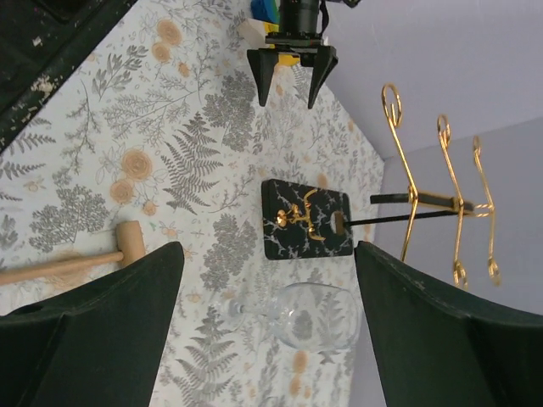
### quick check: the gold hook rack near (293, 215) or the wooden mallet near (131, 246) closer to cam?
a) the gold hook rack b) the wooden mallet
b

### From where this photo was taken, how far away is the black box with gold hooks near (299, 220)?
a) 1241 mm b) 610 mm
b

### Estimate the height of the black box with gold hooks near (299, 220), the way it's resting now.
22 mm

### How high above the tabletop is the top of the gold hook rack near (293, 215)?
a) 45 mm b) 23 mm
b

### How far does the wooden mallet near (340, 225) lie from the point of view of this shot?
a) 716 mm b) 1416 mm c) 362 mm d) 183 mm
a

